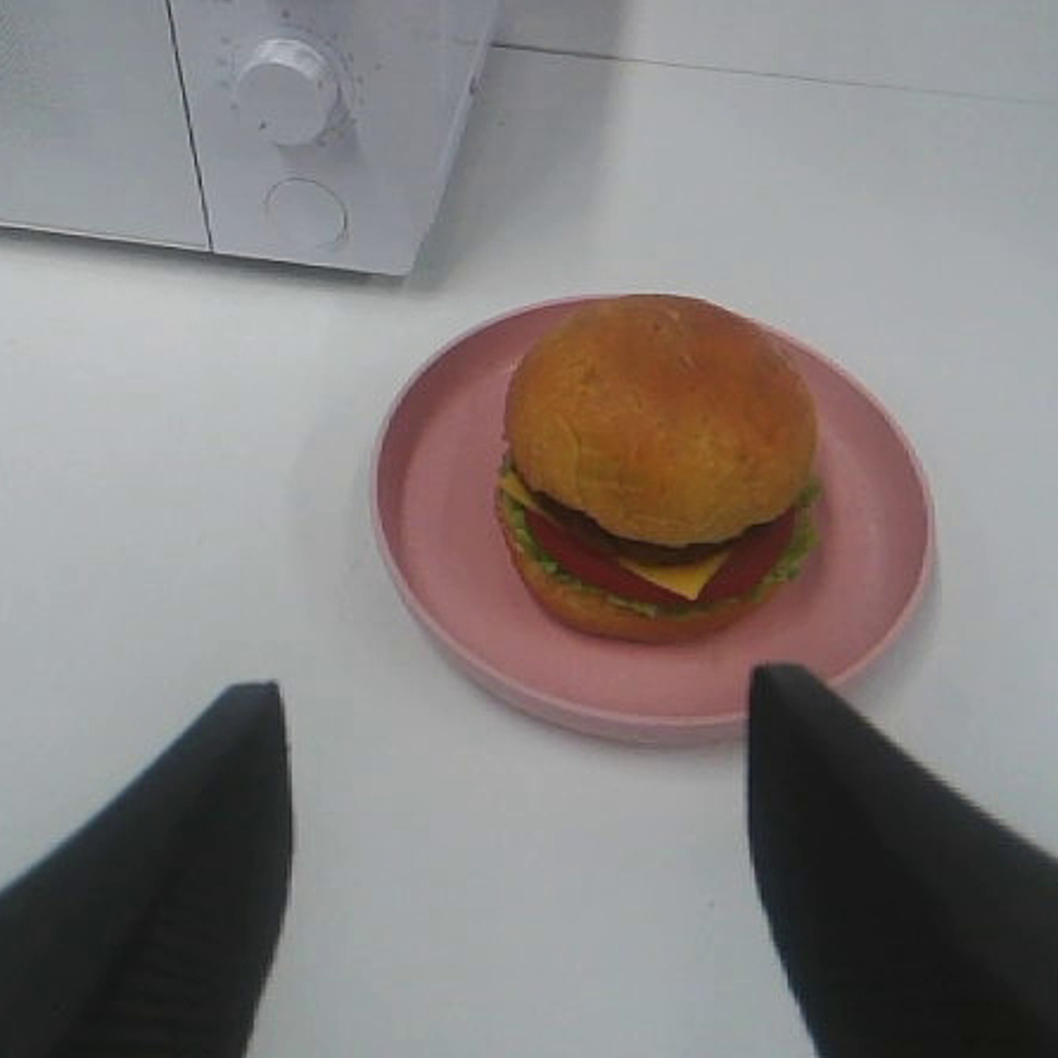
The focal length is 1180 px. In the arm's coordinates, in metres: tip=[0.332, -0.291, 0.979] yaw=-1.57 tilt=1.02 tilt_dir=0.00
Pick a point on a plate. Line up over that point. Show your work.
Plate: pixel (874, 542)
Where the gripper would land: below the image
Error right in the image ≈ 0.147 m
Error up in the image ≈ 0.193 m
Image right, in the arm's axes = (cos(yaw), sin(yaw)) = (cos(-1.57), sin(-1.57)) = (0.001, -1.000)
Image up, in the arm's axes = (-sin(yaw), cos(yaw)) = (1.000, 0.001)
Move = error right × image right + error up × image up = 0.147 × (0.001, -1.000) + 0.193 × (1.000, 0.001) = (0.193, -0.147) m
New position = tip + move = (0.332, -0.291) + (0.193, -0.147) = (0.525, -0.438) m
Distance to move = √(0.193² + (-0.147)²) = 0.243 m
Lined up before moving (within 0.02 m)? 0.243 ≥ 0.02, so no
